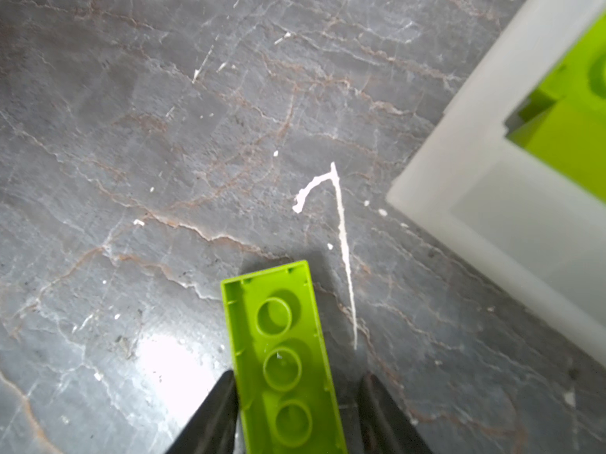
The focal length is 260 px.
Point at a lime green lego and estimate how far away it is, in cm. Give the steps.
Position in the image: (293, 431)
Endpoints: (237, 382), (328, 363)
Span in the image = √((328 - 237)² + (382 - 363)²) = 93 px
Physical span ≈ 2.9 cm
Depth = focal length × physical span / span in the image = 260 × 2.9 / 93 = 8.1 cm
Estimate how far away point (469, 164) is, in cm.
6.4
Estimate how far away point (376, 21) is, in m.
0.120
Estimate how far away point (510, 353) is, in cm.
9.6
